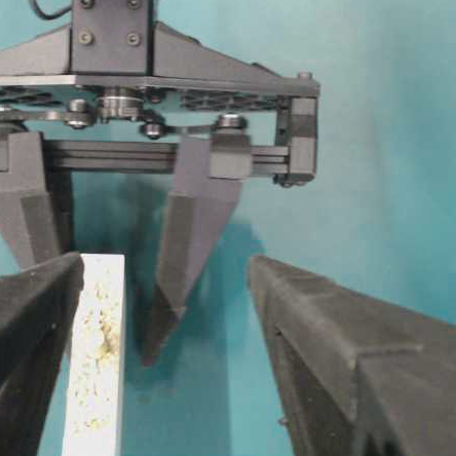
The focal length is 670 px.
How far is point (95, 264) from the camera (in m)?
0.232
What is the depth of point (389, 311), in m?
0.106
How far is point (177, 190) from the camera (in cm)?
23.5
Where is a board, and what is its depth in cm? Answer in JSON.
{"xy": [98, 353], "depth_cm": 21.7}
